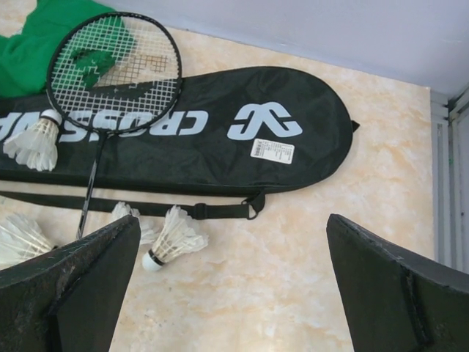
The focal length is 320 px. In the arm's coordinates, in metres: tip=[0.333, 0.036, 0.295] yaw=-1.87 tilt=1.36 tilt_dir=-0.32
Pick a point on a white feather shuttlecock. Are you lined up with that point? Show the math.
White feather shuttlecock: at (20, 243)
Where the gripper would land, going straight down: (220, 300)
Gap right in the image ≈ -0.236 m
Gap up in the image ≈ 0.054 m
Image right, in the arm's axes = (cos(yaw), sin(yaw)) = (cos(-1.87), sin(-1.87)) = (-0.295, -0.956)
Image up, in the arm's axes = (-sin(yaw), cos(yaw)) = (0.956, -0.295)
Move = gap right × image right + gap up × image up = -0.236 × (-0.295, -0.956) + 0.054 × (0.956, -0.295) = (0.121, 0.210) m
Target = tip + move = (0.333, 0.036) + (0.121, 0.210) = (0.454, 0.246) m
Distance to move = √(0.121² + 0.210²) = 0.242 m
Lined up (within 0.02 m)? 0.242 ≥ 0.02, so no
